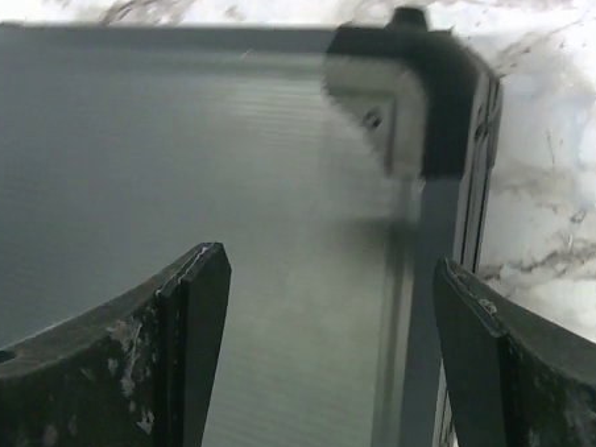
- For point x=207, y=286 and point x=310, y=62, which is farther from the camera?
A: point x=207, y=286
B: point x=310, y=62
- B
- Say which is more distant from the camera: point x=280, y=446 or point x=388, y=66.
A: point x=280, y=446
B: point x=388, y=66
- A
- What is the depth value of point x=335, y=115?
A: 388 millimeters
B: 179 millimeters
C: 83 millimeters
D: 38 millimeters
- B
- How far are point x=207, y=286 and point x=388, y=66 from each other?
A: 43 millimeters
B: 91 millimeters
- B
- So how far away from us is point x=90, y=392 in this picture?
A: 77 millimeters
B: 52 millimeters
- A
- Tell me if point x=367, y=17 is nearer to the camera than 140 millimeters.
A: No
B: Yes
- A
